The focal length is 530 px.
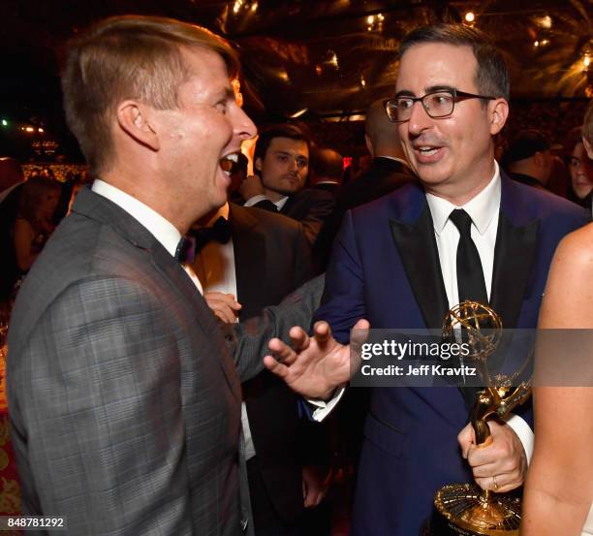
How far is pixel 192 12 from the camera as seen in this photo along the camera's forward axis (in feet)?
23.2

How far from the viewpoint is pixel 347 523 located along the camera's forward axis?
11.1 feet

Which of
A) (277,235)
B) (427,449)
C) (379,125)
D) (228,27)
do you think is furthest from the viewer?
(228,27)

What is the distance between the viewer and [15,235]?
4469mm

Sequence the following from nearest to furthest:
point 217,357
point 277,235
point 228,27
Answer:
point 217,357
point 277,235
point 228,27

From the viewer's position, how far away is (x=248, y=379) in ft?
6.47

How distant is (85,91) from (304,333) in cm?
83

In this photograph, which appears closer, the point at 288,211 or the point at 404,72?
the point at 404,72

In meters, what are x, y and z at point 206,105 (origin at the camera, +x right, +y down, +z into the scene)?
(-0.22, -0.40, 1.30)

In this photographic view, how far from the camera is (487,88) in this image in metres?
1.64

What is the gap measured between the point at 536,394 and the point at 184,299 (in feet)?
2.45

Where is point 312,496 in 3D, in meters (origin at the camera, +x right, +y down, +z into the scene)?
(0.07, 1.01, 2.35)

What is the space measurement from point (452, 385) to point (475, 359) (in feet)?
0.56

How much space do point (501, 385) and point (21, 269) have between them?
4176 millimetres

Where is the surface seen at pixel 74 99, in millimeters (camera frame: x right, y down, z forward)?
(-552, -418, 1324)

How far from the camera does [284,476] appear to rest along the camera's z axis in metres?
2.01

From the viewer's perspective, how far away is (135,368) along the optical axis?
0.99 m

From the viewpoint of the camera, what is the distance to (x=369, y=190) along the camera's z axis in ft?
9.95

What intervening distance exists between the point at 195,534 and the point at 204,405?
29cm

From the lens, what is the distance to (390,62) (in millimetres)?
9305

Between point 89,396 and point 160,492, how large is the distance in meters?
0.23

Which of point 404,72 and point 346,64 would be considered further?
point 346,64

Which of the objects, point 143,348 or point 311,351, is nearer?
point 143,348
